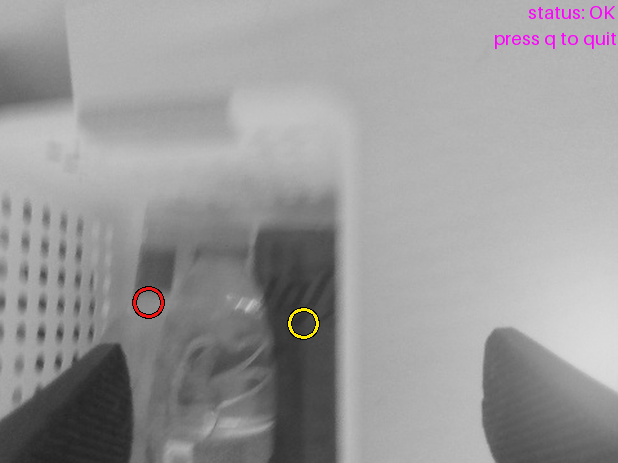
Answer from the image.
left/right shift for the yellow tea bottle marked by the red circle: Left 8.9 centimetres
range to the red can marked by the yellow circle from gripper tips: 18.3 centimetres
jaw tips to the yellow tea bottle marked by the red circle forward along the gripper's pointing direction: 20.8 centimetres
